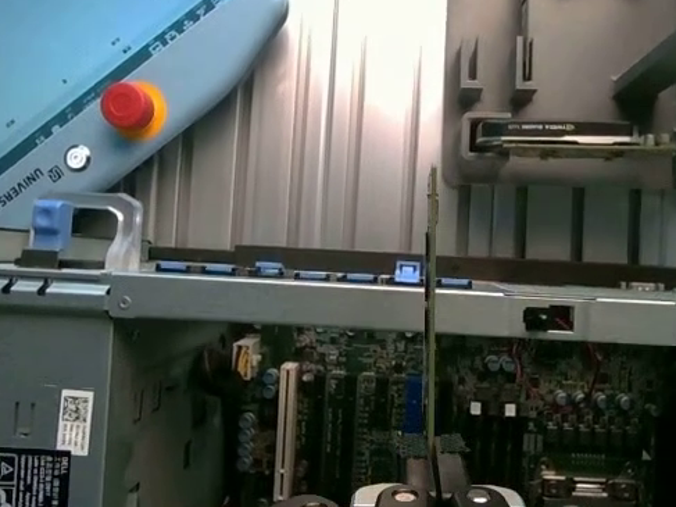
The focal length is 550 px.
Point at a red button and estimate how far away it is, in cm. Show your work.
Location: (125, 103)
Opposite edges: (121, 129), (133, 84)
Size in pixels = √((133 - 121)² + (129 - 84)²) = 47 px
Physical size ≈ 2.9 cm
Distance = focal length · physical size / size in pixels = 550 · 2.9 / 47 = 33.9 cm
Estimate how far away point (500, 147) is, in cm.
32.0
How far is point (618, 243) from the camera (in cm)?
38.2
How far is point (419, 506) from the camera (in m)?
0.11
